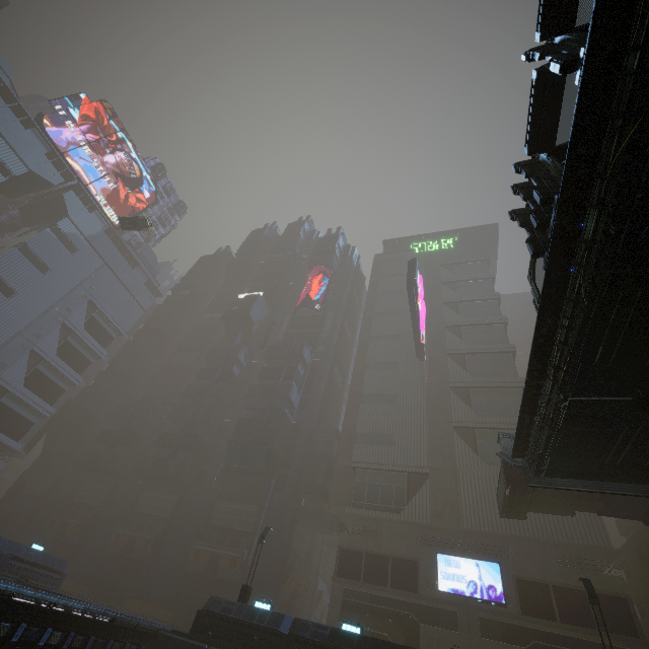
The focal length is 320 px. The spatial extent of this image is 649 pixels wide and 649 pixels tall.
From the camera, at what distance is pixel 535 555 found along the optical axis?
1133 inches

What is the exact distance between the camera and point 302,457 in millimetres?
43094

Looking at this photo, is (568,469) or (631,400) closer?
(631,400)

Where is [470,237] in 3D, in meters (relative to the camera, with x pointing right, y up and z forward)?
(31.00, 18.47, 69.12)

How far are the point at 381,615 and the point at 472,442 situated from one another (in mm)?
19418

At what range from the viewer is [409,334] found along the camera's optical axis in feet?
174

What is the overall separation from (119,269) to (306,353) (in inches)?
1608

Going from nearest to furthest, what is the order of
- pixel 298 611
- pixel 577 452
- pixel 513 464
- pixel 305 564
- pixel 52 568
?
pixel 577 452
pixel 513 464
pixel 52 568
pixel 298 611
pixel 305 564

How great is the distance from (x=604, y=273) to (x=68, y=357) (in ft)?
221

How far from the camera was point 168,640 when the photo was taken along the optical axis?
62.1 feet

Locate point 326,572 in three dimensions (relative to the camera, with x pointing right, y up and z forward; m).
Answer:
(0.22, -36.10, 47.25)

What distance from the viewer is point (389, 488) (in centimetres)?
3688

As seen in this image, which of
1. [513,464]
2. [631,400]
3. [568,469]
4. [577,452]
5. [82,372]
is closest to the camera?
[631,400]

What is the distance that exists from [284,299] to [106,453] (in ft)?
135

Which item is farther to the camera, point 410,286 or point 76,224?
point 76,224

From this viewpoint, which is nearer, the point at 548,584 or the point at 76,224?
the point at 548,584

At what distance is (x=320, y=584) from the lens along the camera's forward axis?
147 ft

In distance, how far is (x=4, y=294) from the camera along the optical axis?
45.9m

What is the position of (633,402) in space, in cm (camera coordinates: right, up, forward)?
(922, -232, 969)

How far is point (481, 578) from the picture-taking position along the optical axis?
93.4ft

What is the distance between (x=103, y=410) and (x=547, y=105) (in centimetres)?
7007

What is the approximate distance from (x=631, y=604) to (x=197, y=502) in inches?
1691

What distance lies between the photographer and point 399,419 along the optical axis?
42.3 meters
